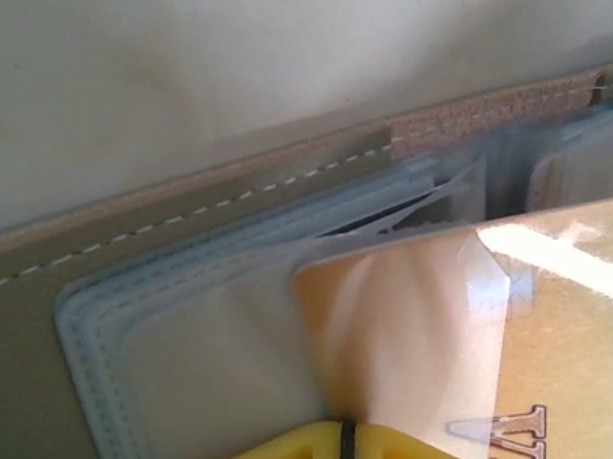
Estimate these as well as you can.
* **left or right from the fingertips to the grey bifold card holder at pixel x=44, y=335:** left
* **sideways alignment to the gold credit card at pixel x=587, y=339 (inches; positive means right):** +1.3
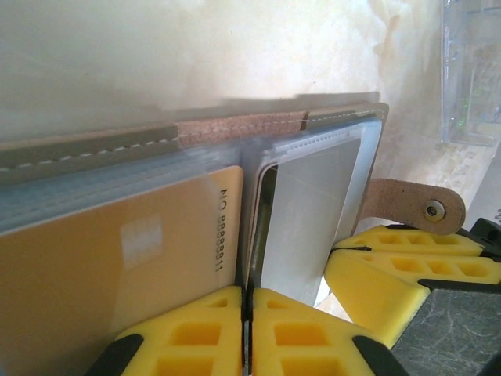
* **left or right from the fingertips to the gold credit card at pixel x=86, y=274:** left
